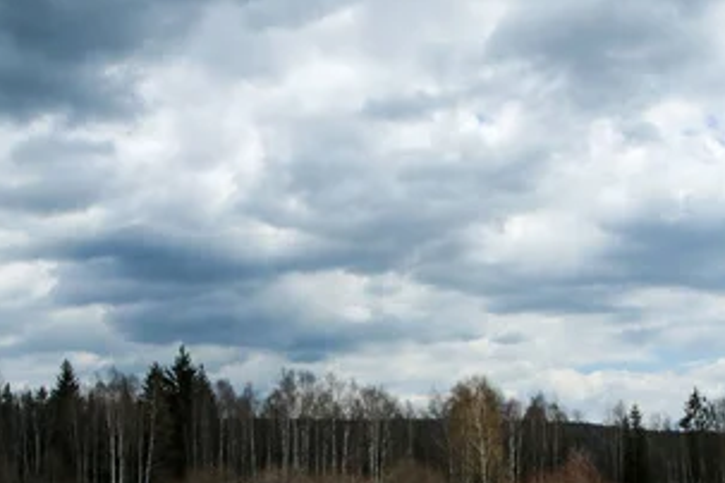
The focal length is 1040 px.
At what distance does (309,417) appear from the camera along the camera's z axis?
7844 centimetres

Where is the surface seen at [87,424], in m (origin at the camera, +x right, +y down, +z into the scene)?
(-20.52, 13.90, 80.88)

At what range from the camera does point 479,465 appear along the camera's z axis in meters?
65.0

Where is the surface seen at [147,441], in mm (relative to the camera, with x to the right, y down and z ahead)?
(-15764, 14860, 78727)

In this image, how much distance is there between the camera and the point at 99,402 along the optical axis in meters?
79.0

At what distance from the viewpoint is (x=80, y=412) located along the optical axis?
266 ft

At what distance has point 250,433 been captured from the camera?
80.1 metres

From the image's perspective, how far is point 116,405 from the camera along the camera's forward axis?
244 feet

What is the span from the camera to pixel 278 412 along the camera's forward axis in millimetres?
78767

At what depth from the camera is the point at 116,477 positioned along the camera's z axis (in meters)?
74.5

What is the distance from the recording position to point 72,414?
7901cm

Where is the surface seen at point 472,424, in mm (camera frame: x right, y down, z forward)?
(6895, 11507, 64514)
